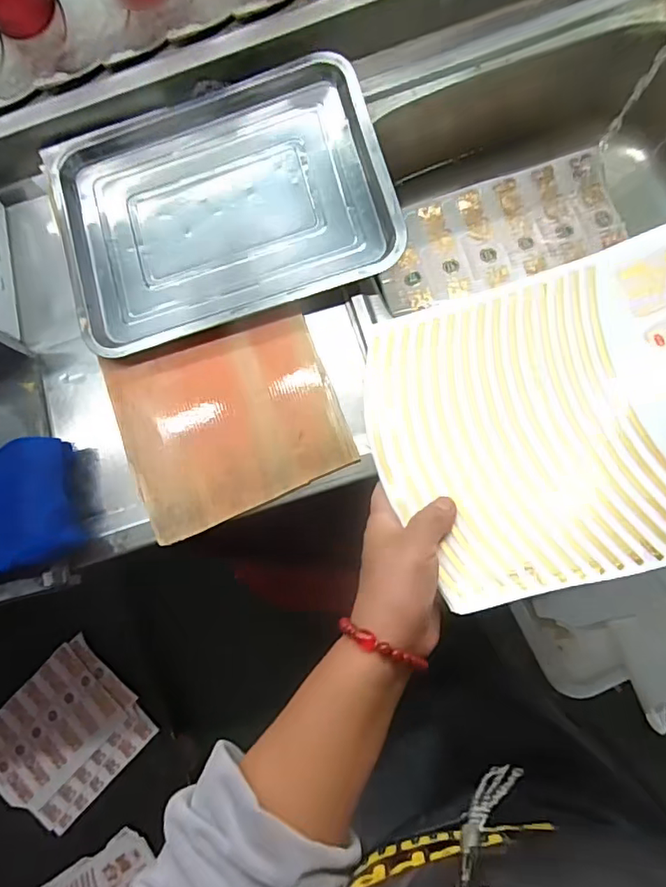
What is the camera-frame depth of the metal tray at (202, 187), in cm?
56.4
